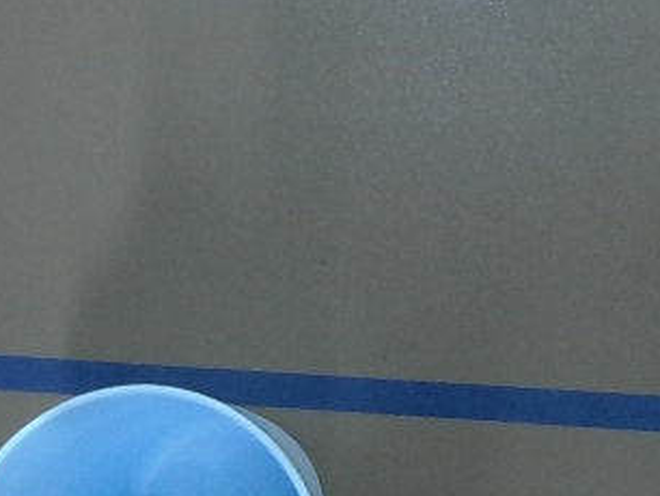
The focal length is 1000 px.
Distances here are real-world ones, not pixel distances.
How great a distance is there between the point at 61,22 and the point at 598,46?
161 millimetres

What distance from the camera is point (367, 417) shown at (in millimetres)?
283

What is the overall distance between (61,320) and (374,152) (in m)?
0.103

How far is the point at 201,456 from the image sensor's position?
0.285 meters

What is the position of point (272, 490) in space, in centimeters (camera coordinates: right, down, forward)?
(-1.6, 6.8, 28.2)

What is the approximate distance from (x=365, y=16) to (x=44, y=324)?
131mm

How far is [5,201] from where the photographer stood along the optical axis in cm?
30.1

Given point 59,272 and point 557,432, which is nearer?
point 557,432

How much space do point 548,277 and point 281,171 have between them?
83 millimetres

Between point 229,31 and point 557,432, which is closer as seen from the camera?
point 557,432

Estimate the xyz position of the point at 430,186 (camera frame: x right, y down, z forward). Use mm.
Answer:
(29, -18, 287)

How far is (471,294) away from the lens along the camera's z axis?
283 millimetres

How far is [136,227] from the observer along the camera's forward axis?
11.64 inches

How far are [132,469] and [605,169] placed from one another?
158 mm

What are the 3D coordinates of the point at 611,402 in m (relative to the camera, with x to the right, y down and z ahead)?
(0.079, 0.043, 0.276)

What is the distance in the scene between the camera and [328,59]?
29.4 centimetres

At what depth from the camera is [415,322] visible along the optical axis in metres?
0.284

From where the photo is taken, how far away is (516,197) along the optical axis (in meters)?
0.284

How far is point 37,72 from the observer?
30.4cm

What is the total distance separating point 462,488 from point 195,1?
0.163 m
